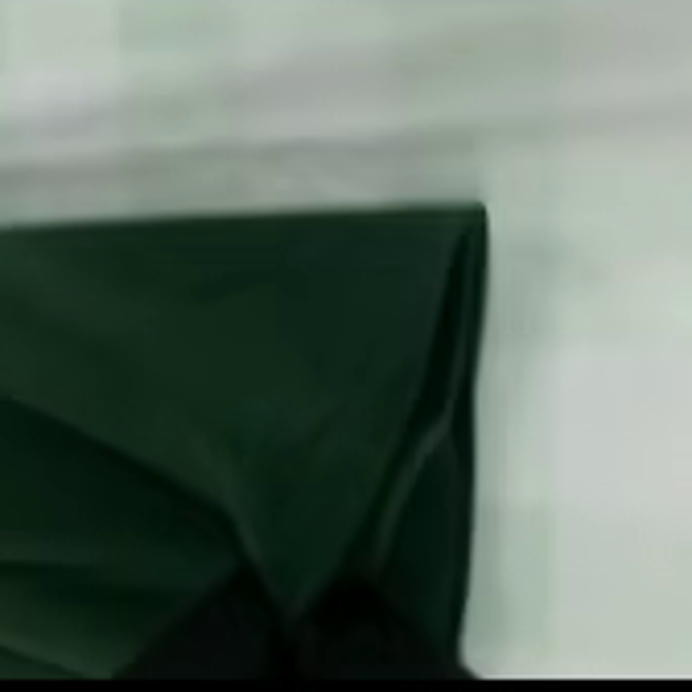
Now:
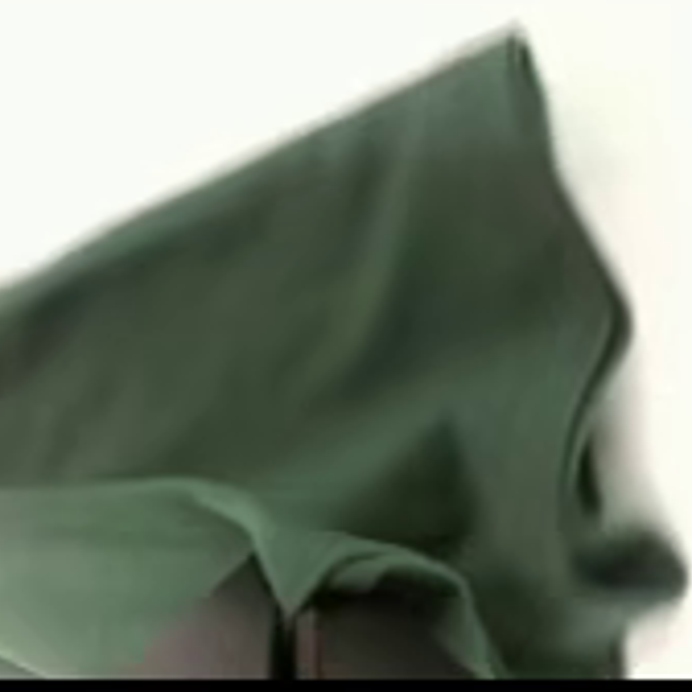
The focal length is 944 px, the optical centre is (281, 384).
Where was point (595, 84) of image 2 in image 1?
[511, 246]
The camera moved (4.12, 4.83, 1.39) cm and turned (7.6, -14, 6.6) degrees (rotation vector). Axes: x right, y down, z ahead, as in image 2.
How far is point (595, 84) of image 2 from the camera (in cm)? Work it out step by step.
In image 1: (511, 246)
Lens distortion: small
Corrected for the turn = (511, 246) rotated by (-7.6, 14, -6.6) degrees = (759, 324)
Disparity in y = 324 - 84 = 240 px
Pixels from centre = 324 - 384 = -60 px
Depth = (focal length * move down - pixels from centre * move ahead) / disparity = (944 * 4.83 - (-60) * 1.39) / 240 = (4559.52 - (-83.4)) / 240 = 4642.92 / 240 = 19.3 cm
